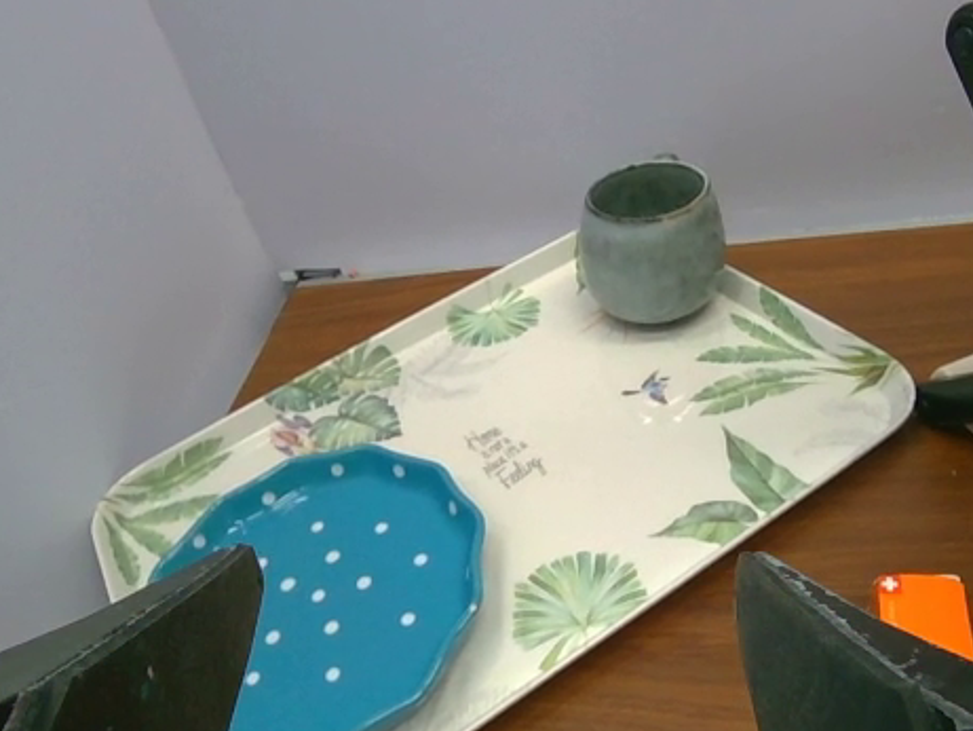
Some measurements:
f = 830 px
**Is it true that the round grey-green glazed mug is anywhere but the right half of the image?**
No.

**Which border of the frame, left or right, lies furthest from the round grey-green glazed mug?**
Left.

